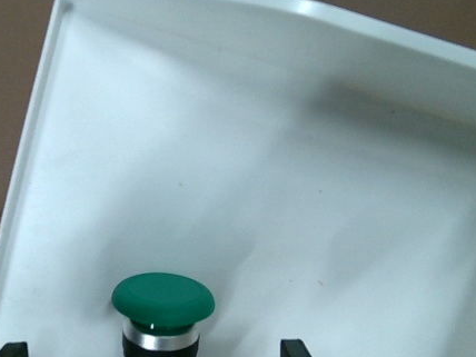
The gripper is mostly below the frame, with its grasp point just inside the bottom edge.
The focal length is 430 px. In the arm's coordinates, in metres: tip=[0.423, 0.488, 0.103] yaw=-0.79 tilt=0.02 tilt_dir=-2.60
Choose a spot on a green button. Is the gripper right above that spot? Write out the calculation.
Green button: pixel (161, 351)
Going straight down, the gripper lands at: (158, 318)
Gap right in the image ≈ 0.001 m
Gap up in the image ≈ -0.017 m
Image right, in the arm's axes = (cos(yaw), sin(yaw)) = (cos(-0.79), sin(-0.79)) = (0.704, -0.710)
Image up, in the arm's axes = (-sin(yaw), cos(yaw)) = (0.710, 0.704)
Move = gap right × image right + gap up × image up = 0.001 × (0.704, -0.710) + (-0.017) × (0.710, 0.704) = (-0.011, -0.013) m
New position = tip + move = (0.423, 0.488) + (-0.011, -0.013) = (0.412, 0.475) m
Length of the move = √((-0.011)² + (-0.013)²) = 0.017 m
Lined up (within 0.02 m)? 0.017 < 0.02, so yes
